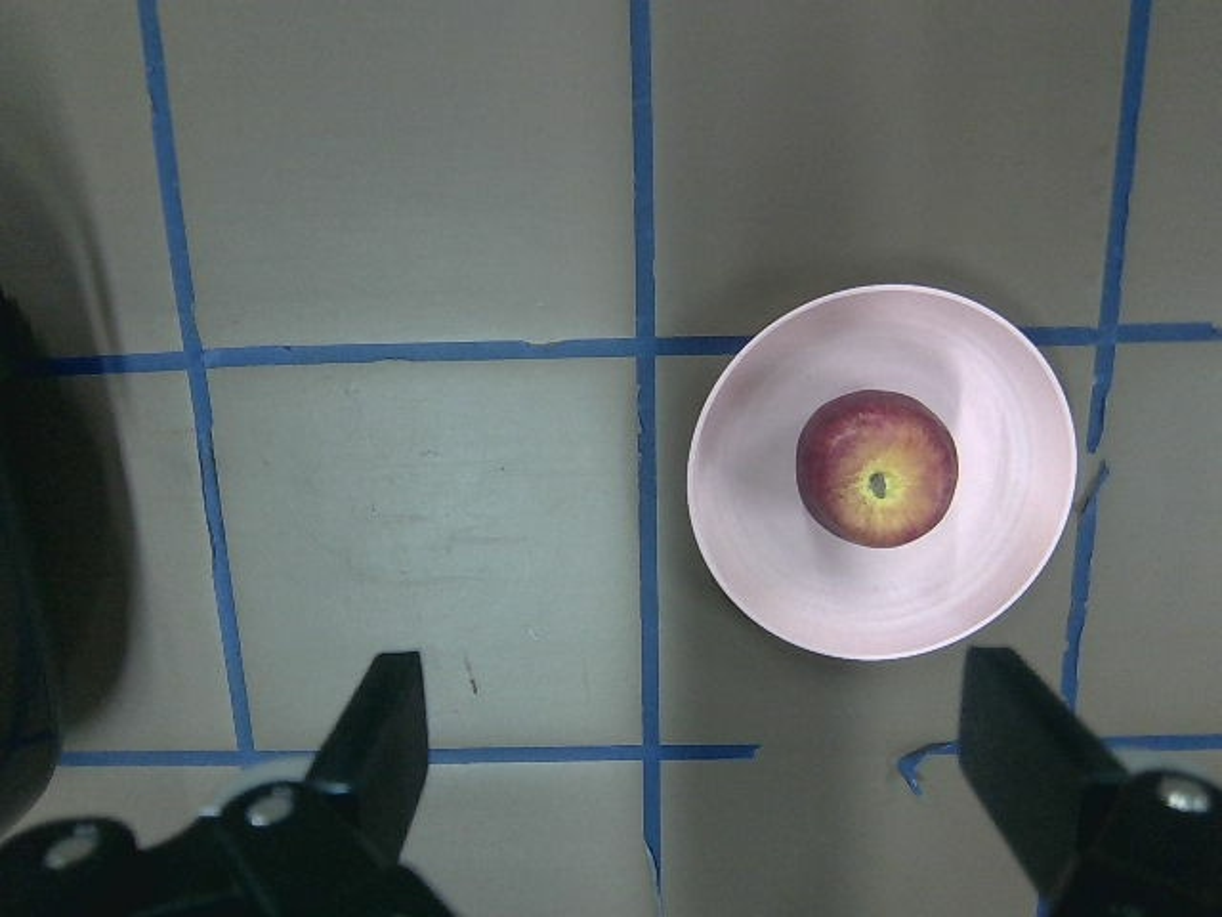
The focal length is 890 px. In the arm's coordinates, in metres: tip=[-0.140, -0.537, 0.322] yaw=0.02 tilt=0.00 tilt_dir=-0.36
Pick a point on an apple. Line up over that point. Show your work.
Apple: at (875, 453)
Spot straight below the gripper: (659, 402)
Error right in the picture ~ 0.097 m
Error up in the picture ~ -0.015 m
Picture right, in the arm's axes = (cos(yaw), sin(yaw)) = (cos(0.02), sin(0.02)) = (1.000, 0.020)
Picture up, in the arm's axes = (-sin(yaw), cos(yaw)) = (-0.020, 1.000)
Move = error right * picture right + error up * picture up = 0.097 * (1.000, 0.020) + (-0.015) * (-0.020, 1.000) = (0.097, -0.013) m
New position = tip + move = (-0.140, -0.537) + (0.097, -0.013) = (-0.043, -0.550) m
Length of the move = sqrt(0.097**2 + (-0.013)**2) = 0.098 m
Lined up before moving (within 0.02 m)? 0.098 >= 0.02, so no
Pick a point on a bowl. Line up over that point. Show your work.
Bowl: at (833, 597)
Spot straight below the gripper: (659, 402)
Error right in the picture ~ 0.095 m
Error up in the picture ~ -0.109 m
Picture right, in the arm's axes = (cos(yaw), sin(yaw)) = (cos(0.02), sin(0.02)) = (1.000, 0.020)
Picture up, in the arm's axes = (-sin(yaw), cos(yaw)) = (-0.020, 1.000)
Move = error right * picture right + error up * picture up = 0.095 * (1.000, 0.020) + (-0.109) * (-0.020, 1.000) = (0.097, -0.107) m
New position = tip + move = (-0.140, -0.537) + (0.097, -0.107) = (-0.043, -0.644) m
Length of the move = sqrt(0.097**2 + (-0.107)**2) = 0.144 m
Lined up before moving (within 0.02 m)? 0.144 >= 0.02, so no
